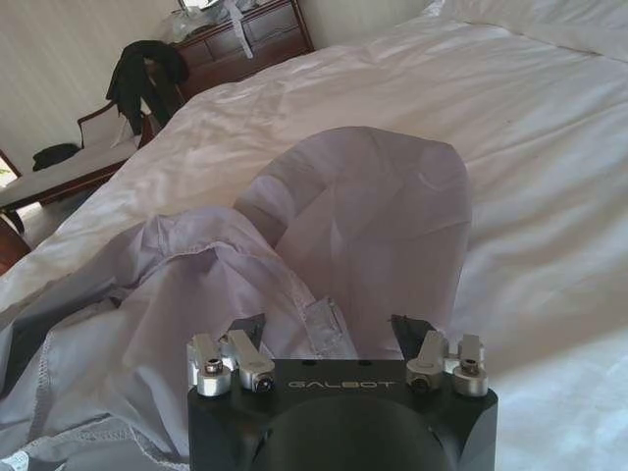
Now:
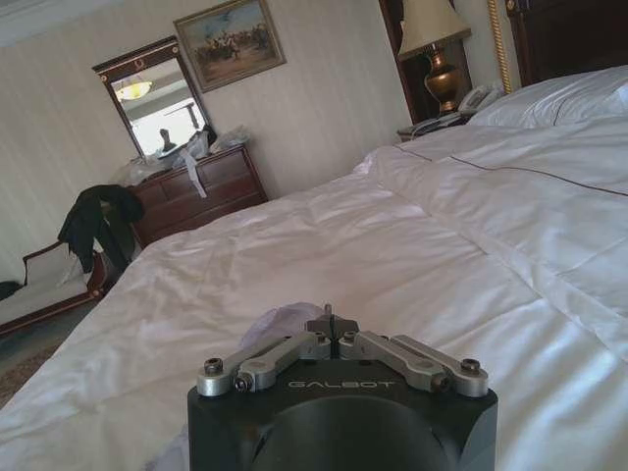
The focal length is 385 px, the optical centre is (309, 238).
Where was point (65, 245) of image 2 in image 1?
[114, 108]
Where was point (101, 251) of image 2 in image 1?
[149, 113]
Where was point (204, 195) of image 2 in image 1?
[250, 55]
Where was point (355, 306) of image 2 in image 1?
[421, 118]
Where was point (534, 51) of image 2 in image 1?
out of view
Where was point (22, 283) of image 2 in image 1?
[79, 145]
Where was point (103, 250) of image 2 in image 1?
[151, 112]
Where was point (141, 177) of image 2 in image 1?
[184, 32]
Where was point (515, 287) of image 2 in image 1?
out of view
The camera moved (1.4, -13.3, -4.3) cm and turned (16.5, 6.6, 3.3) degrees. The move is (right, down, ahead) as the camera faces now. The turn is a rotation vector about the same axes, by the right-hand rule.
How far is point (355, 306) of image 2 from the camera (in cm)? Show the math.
Match in image 1: (421, 118)
Lens distortion: small
With the camera's turn undone = (421, 118) rotated by (-16.5, -6.6, -3.3) degrees = (367, 230)
Parallax in y = 230 - 306 = -76 px
Pixels from centre = 230 - 238 = -8 px
Depth = (focal length · move down - pixels from centre · move ahead) / parallax = (385 · (-13.3) - (-8) · (-4.3)) / (-76) = (-5120.5 - 34.4) / (-76) = -5154.9 / (-76) = 67.8 cm
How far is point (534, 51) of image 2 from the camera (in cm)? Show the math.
Match in image 1: out of view, so can't triangulate
Estimated depth ≈ 185.3 cm
